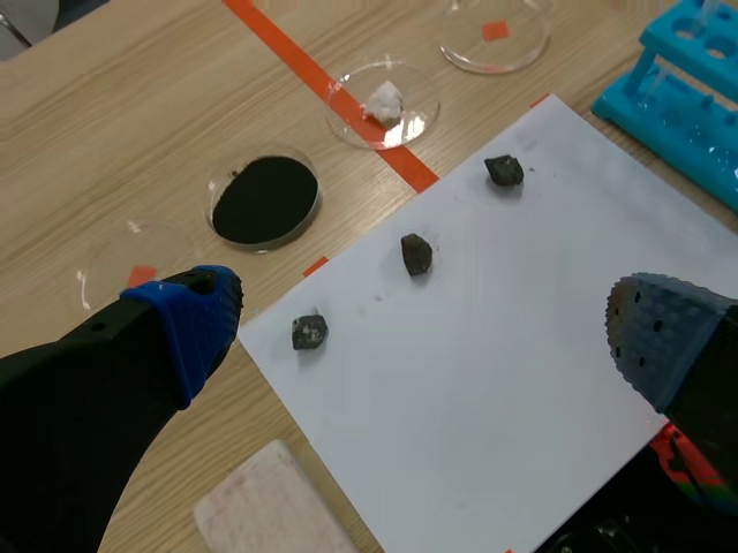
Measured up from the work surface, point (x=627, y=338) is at 7.1 inches.
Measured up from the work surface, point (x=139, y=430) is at 8.0 inches.
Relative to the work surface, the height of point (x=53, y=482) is 8.7 inches.
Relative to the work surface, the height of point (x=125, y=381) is 8.3 inches.
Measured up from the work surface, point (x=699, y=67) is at 2.8 inches.
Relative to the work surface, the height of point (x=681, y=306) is 7.9 inches.
